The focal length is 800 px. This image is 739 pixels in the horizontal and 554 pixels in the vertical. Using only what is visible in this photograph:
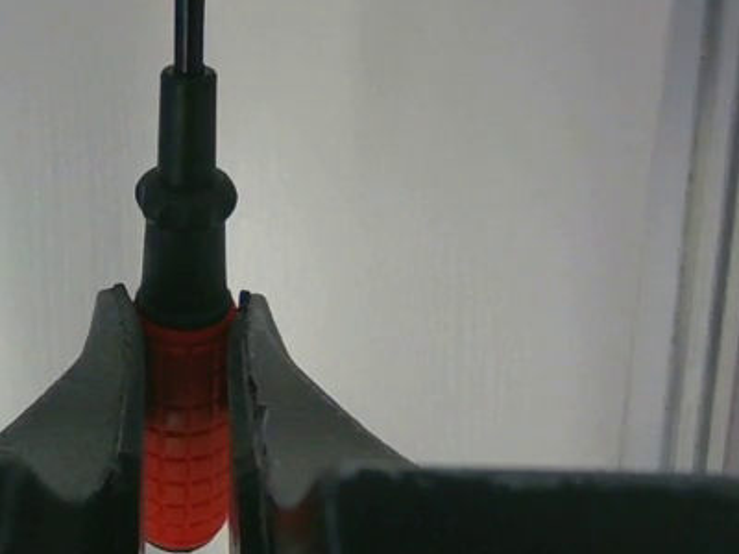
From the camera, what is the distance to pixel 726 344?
424 millimetres

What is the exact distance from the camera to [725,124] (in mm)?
388

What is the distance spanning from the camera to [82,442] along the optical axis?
77mm

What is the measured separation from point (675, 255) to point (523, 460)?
119mm

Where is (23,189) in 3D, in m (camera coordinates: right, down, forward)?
(-0.144, -0.036, 0.312)

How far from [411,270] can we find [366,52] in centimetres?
9.8

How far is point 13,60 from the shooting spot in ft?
0.97

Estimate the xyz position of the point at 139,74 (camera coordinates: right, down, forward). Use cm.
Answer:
(-9.3, -8.2, 31.0)

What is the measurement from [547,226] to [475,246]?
3.3 centimetres

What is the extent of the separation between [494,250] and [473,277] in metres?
0.01

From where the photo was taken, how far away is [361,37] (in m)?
0.33

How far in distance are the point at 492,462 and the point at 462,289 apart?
91mm

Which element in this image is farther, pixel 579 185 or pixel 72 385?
pixel 579 185

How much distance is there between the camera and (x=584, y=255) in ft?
1.27

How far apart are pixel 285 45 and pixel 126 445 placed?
268 mm

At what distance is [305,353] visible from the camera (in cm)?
36.7

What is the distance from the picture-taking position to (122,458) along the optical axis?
2.93 inches

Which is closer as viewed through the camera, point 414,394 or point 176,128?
point 176,128

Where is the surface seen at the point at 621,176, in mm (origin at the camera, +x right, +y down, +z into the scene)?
(108, -45, 380)

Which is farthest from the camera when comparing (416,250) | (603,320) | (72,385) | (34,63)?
(603,320)

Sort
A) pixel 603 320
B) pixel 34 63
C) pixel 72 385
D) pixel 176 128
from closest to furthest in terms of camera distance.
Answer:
1. pixel 72 385
2. pixel 176 128
3. pixel 34 63
4. pixel 603 320

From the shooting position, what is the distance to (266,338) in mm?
115

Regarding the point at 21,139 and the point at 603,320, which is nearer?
the point at 21,139
